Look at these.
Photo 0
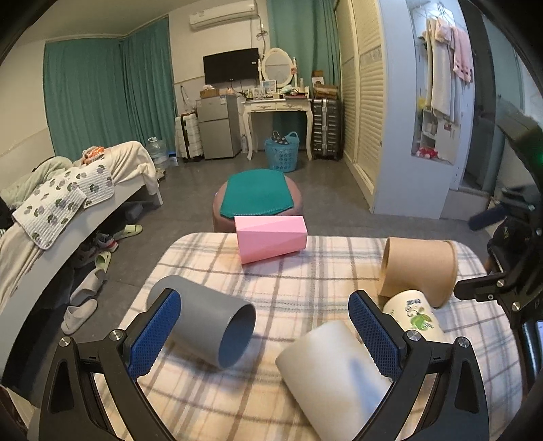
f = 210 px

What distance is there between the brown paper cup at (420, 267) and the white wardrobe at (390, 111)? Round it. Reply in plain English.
The vector from the brown paper cup at (420, 267) to the white wardrobe at (390, 111) has a length of 1.14m.
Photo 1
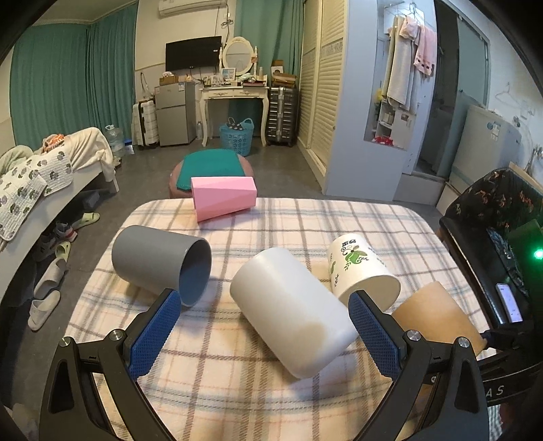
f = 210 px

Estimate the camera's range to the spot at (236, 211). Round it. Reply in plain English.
Along the camera's viewing axis, the spot at (236, 211) is 0.34m out.
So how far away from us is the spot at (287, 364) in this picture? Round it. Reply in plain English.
The picture puts the spot at (287, 364) at a depth of 0.13m.
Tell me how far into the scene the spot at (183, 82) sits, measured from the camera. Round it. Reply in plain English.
The estimated depth of the spot at (183, 82) from the camera is 1.81m.
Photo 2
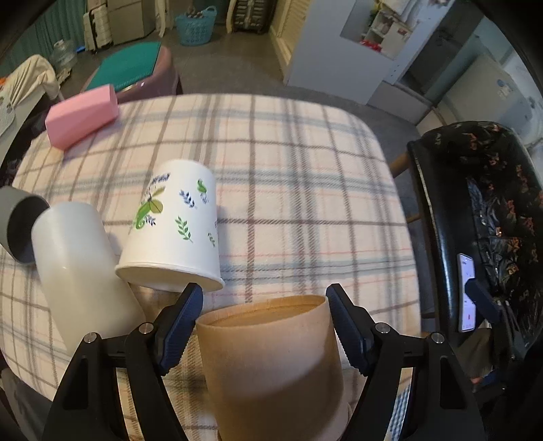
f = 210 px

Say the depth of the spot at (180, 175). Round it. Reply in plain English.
Judging by eye, the spot at (180, 175) is 0.13m from the camera.
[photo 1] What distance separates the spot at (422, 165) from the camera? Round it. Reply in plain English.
The picture puts the spot at (422, 165) at a depth of 1.52m.
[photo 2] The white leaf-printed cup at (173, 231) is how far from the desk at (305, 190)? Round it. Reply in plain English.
From the desk at (305, 190) to the white leaf-printed cup at (173, 231) it is 0.14m.
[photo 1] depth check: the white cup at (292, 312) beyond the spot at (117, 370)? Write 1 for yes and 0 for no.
1
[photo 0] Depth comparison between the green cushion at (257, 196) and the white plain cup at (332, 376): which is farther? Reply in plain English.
As for the green cushion at (257, 196) and the white plain cup at (332, 376), the farther away is the green cushion.
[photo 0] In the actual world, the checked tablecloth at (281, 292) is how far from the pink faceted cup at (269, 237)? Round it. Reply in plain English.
Taking depth into account, the checked tablecloth at (281, 292) and the pink faceted cup at (269, 237) are 0.07m apart.
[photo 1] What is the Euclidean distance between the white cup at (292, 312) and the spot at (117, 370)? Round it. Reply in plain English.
As the crow flies, the white cup at (292, 312) to the spot at (117, 370) is 0.12m.
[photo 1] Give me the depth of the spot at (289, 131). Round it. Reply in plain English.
The camera depth at the spot at (289, 131) is 2.18m.
